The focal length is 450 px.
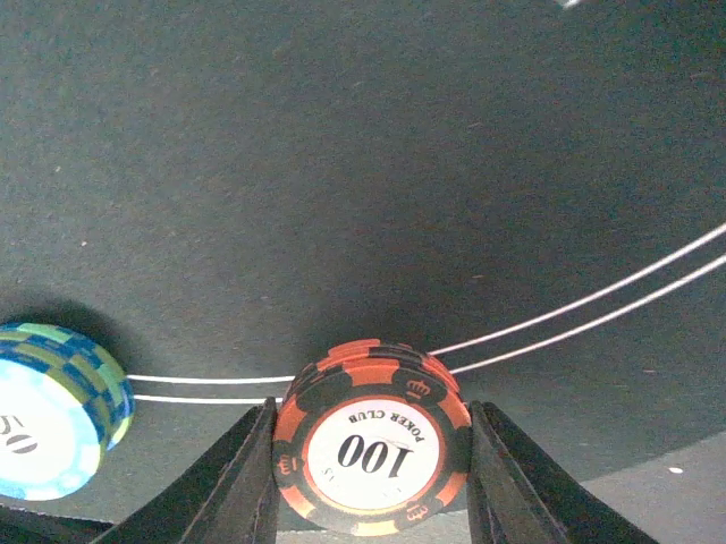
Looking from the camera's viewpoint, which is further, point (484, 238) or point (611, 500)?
point (611, 500)

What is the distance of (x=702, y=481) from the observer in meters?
0.119

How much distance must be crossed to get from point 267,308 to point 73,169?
0.051 m

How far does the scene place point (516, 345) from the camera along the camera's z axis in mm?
105

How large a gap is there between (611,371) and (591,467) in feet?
0.100

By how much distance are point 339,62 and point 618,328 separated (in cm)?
8.5

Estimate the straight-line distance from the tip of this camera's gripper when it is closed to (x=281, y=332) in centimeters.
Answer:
3.0

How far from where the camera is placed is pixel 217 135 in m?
0.089

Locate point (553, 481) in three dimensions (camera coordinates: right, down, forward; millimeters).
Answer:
(27, 29, 60)

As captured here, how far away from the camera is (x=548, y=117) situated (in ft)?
0.282

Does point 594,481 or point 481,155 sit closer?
point 481,155

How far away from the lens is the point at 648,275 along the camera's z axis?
9.7cm

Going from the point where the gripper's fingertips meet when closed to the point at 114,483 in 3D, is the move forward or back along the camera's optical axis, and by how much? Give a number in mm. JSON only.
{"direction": "forward", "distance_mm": 30}

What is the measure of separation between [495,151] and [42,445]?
118 mm

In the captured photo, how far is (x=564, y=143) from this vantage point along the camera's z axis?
0.088 metres

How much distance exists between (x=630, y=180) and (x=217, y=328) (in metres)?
0.096

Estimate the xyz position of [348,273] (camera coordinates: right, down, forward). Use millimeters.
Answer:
(-2, 0, 99)

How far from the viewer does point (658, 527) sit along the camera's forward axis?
125mm

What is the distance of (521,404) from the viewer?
0.111 m

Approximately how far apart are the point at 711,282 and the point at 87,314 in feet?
0.471

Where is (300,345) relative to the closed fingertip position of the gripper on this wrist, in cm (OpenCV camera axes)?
(-1.7, -1.6, 1.1)

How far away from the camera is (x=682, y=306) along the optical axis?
10.0 cm

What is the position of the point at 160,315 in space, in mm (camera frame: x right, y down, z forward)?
(-47, 10, 105)

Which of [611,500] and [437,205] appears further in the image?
[611,500]

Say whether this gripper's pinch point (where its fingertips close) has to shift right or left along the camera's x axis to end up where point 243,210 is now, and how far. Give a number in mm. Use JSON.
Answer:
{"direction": "left", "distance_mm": 27}
